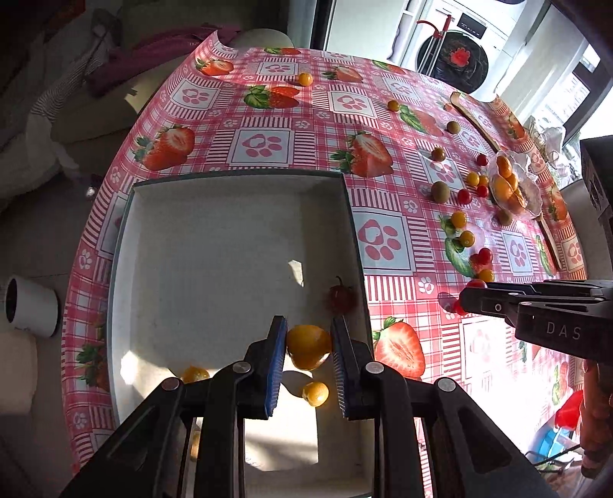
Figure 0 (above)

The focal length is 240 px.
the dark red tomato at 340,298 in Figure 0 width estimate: 2.6 centimetres
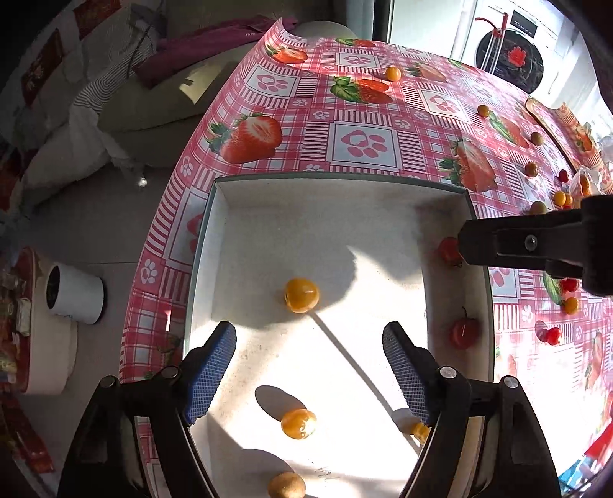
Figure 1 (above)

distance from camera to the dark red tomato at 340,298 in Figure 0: 18.9 centimetres
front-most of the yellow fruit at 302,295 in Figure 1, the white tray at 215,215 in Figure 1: The yellow fruit
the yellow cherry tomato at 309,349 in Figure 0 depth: 10.9 centimetres
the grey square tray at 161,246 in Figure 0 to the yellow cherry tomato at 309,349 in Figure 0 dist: 17.8 centimetres
